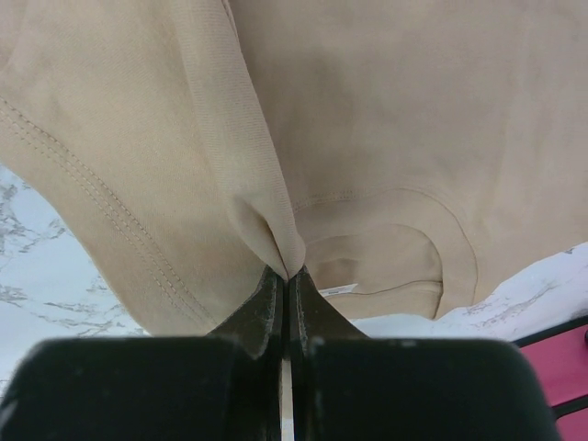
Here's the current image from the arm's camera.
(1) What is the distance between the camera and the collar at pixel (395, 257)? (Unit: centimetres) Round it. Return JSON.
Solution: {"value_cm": 23}
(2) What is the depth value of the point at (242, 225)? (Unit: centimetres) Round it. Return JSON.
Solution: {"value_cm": 14}
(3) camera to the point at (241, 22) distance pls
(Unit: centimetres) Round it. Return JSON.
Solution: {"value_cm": 14}
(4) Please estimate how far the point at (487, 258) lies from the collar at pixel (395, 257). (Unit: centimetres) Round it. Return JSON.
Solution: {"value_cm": 7}
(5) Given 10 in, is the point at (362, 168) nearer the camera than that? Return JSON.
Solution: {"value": true}
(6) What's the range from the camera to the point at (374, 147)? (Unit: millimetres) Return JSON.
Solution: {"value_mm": 181}
